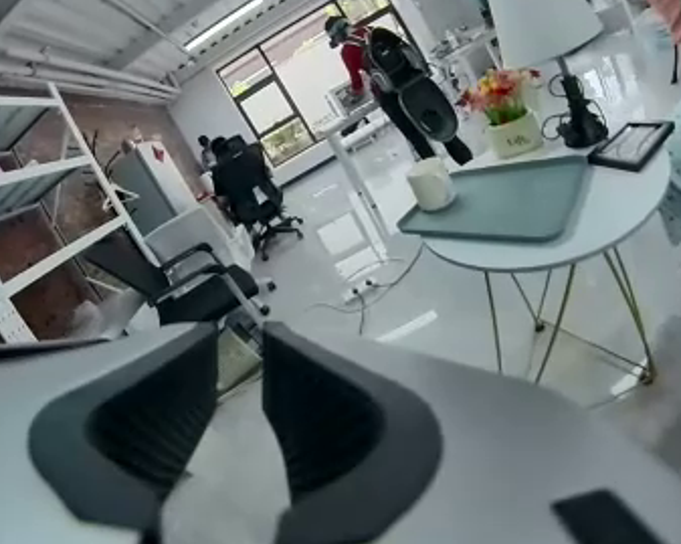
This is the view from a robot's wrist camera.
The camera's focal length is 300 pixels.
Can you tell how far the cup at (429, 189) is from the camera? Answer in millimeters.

642 millimeters

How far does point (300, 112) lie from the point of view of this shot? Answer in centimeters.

449.2 centimeters

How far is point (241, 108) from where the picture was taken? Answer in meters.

4.234 meters

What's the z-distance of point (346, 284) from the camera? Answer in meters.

1.932 meters

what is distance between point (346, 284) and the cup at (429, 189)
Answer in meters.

1.320 meters

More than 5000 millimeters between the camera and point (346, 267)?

no

